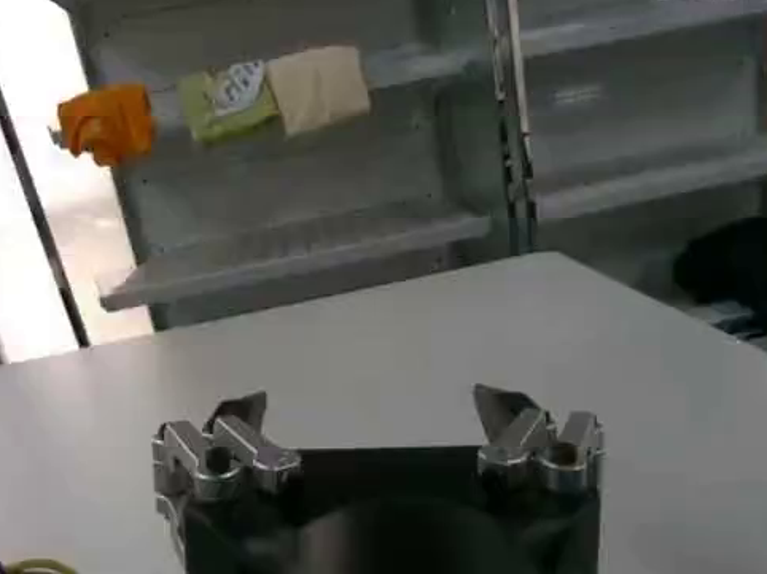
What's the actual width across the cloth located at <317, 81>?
Approx. 18.7 centimeters
